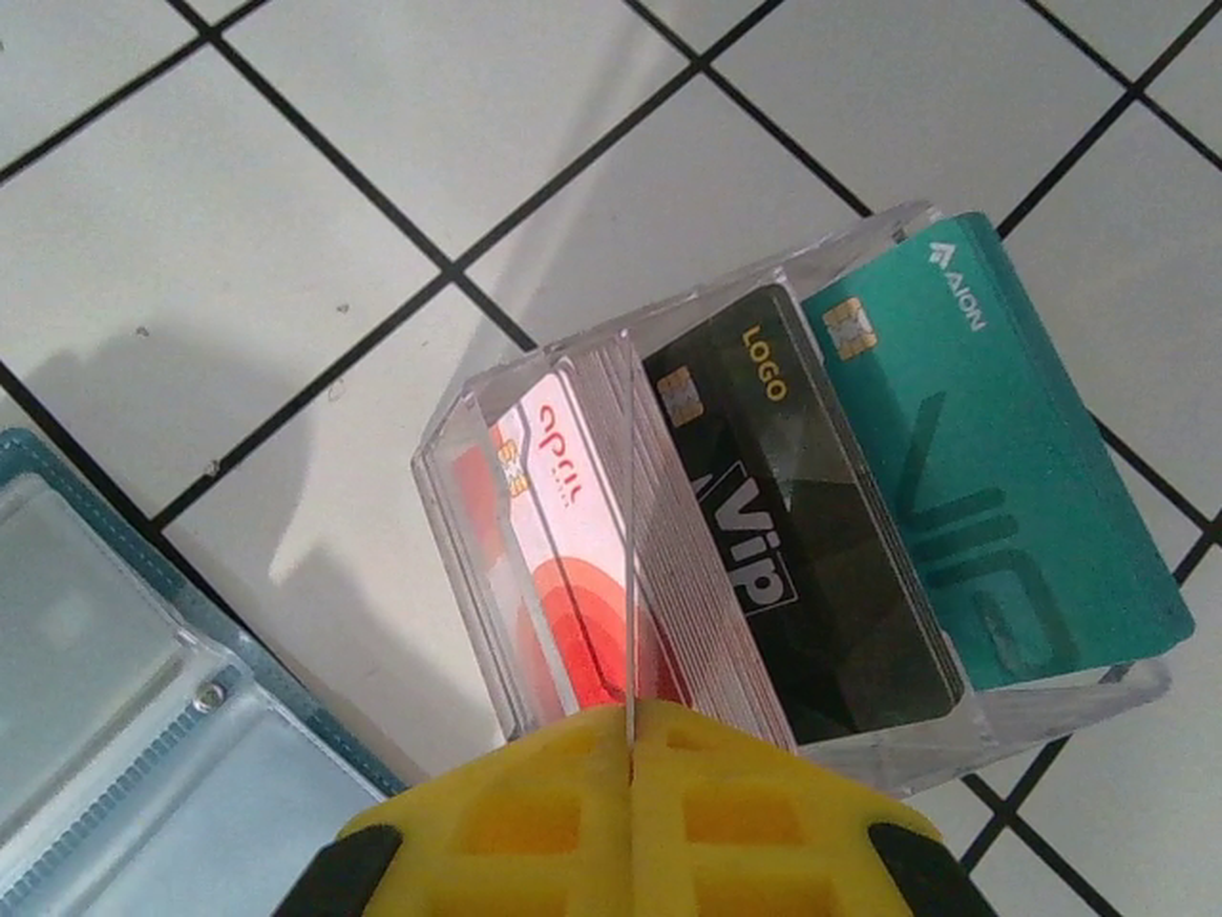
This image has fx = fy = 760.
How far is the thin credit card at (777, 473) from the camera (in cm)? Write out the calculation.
Real size ≈ 8.4 cm
Endpoints: (712, 320), (885, 726)
Apparent size = √((885 − 712)² + (726 − 320)²) = 441 px
Distance from the camera = focal length × real size ÷ apparent size = 760 × 8.4 ÷ 441 = 14.5 cm
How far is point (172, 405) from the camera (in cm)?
18.9
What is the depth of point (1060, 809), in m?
0.19
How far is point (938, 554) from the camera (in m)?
0.15
